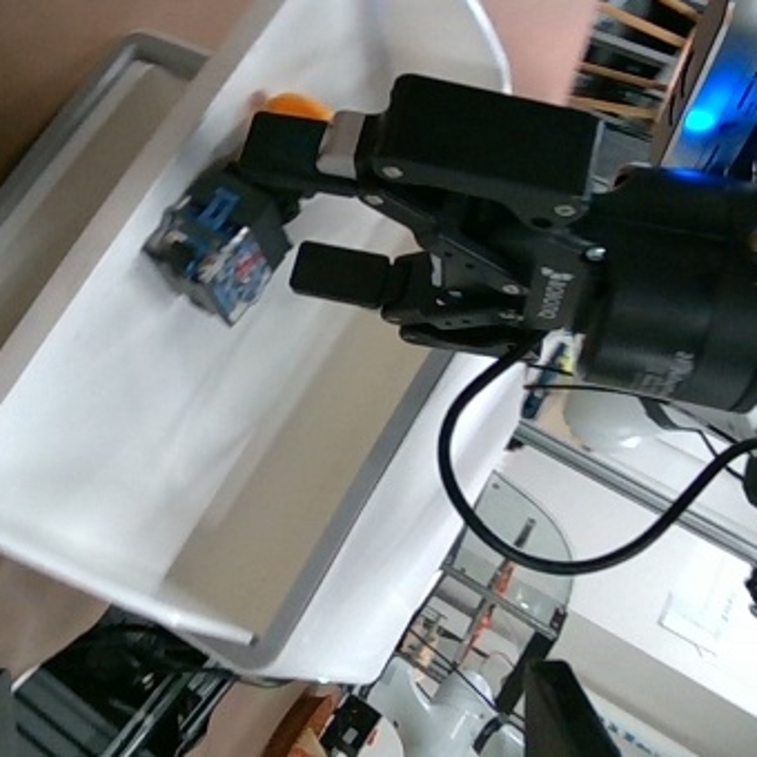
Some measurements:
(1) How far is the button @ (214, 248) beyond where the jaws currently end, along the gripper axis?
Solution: Approx. 145 mm
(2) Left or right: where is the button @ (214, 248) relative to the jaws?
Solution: Left
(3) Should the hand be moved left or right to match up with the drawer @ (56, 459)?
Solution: Left
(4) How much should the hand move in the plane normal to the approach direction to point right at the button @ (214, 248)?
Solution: Left by 30 mm; up by 88 mm
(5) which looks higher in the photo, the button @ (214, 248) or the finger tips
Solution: The button @ (214, 248)
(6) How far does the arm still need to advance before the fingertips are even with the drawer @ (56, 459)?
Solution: Approx. 165 mm
